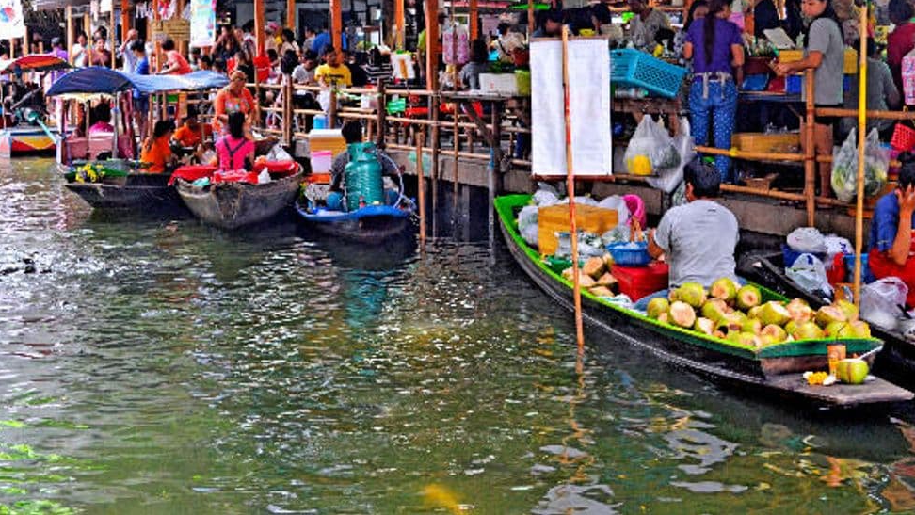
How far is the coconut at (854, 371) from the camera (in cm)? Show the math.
Edge pixels: (834, 371), (869, 371)
True size: about 21.2 cm
Size in pixels = 869 - 834 = 35 px
Focal length: about 1200 px
Depth = focal length * true size / size in pixels = 1200 * 21.2 / 35 = 726.9 cm
